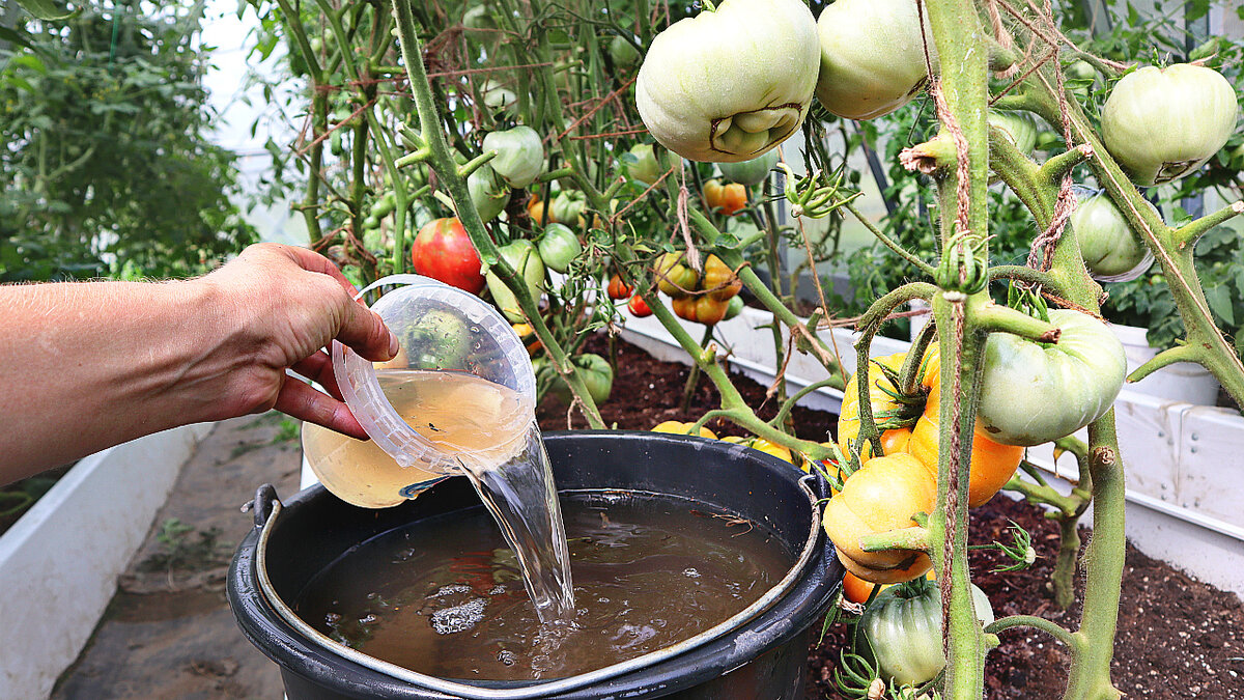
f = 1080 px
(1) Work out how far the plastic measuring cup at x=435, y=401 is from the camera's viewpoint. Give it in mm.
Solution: About 680 millimeters
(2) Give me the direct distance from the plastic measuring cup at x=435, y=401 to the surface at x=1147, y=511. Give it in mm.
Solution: About 606 millimeters
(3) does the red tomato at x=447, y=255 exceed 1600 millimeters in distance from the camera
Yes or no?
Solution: No
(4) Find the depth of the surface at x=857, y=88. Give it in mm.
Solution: About 468 millimeters
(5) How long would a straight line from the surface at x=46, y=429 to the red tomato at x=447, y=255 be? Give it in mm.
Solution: About 507 millimeters
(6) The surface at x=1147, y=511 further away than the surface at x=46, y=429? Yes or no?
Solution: Yes
